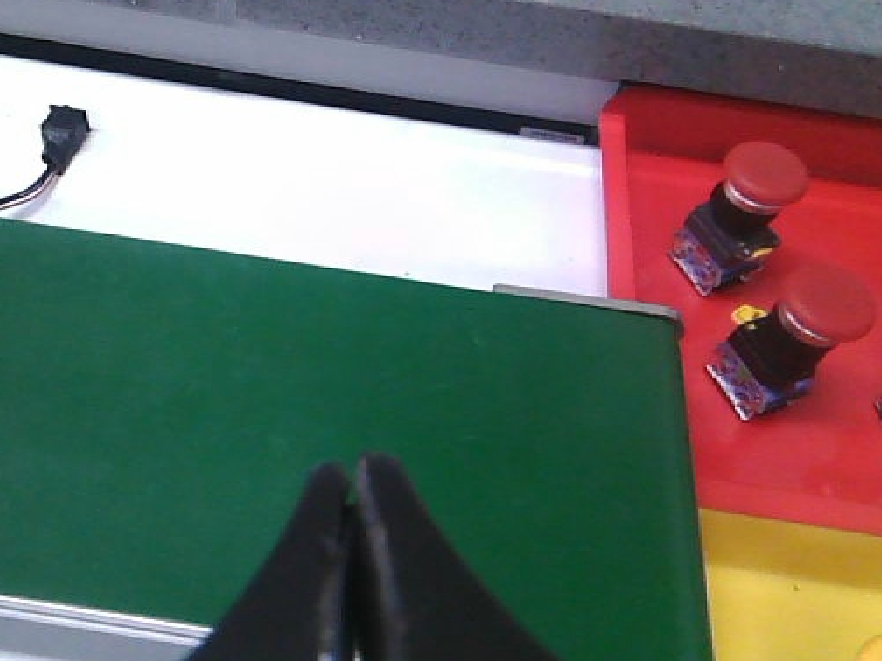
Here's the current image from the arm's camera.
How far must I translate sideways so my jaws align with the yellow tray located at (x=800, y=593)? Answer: The left/right displacement of the yellow tray located at (x=800, y=593) relative to the tool tip is 18 centimetres to the right.
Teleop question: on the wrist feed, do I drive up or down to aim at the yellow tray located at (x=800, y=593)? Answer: The gripper, to aim squarely at the yellow tray located at (x=800, y=593), must move in the image down.
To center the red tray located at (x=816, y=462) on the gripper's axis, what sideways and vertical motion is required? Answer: The in-plane displacement from the gripper axis to the red tray located at (x=816, y=462) amounts to 21 centimetres to the right and 14 centimetres down.
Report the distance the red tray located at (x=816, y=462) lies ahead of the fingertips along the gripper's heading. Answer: The forward distance from the fingertips along the gripper's pointing direction to the red tray located at (x=816, y=462) is 24 centimetres.
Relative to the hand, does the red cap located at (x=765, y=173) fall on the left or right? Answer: With respect to the fingers, the red cap located at (x=765, y=173) is located on the right.
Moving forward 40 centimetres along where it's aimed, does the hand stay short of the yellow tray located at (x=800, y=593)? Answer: nope
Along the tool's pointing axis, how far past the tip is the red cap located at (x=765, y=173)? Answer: Measured along the approach axis, the fingertips are short of the red cap located at (x=765, y=173) by 29 centimetres.
